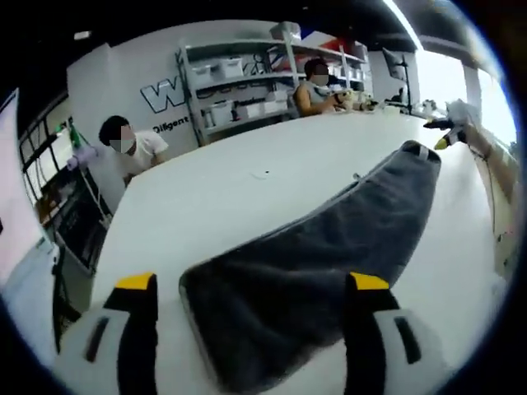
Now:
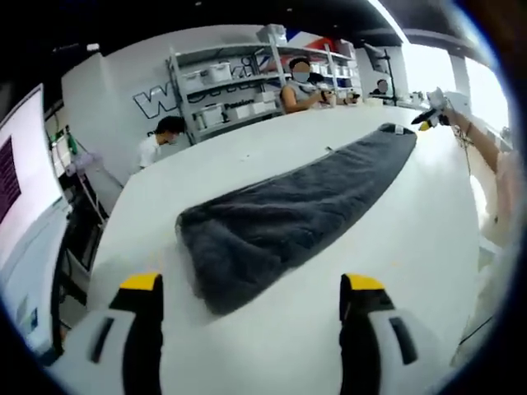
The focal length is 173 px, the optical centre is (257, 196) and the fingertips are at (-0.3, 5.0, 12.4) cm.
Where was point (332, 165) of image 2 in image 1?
[364, 204]
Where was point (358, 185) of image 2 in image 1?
[395, 238]
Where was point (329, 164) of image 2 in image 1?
[361, 201]
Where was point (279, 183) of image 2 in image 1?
[306, 232]
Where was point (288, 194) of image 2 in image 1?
[318, 251]
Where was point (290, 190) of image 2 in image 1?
[318, 244]
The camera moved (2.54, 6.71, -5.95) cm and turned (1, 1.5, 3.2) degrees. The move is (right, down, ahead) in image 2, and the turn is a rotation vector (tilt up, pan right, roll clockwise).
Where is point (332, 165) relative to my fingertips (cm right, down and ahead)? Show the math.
In image 1: (364, 204)
Lens distortion: too large to triangulate
Estimated depth ≈ 30.5 cm
Right of the camera ≈ 14.3 cm
Down from the camera ≈ -5.9 cm
From the fingertips = (right, down, depth) − fingertips = (14.3, -5.9, 30.5) − (-0.3, 5.0, 12.4) = (14.6, -10.9, 18.1) cm
Between the fingers? no
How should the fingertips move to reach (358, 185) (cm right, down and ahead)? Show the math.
In image 1: (395, 238)
Lens distortion: too large to triangulate
Estimated depth ≈ 23.8 cm
Right of the camera ≈ 15.9 cm
Down from the camera ≈ -1.8 cm
From the fingertips = (right, down, depth) − fingertips = (15.9, -1.8, 23.8) − (-0.3, 5.0, 12.4) = (16.2, -6.8, 11.4) cm
Between the fingers? no
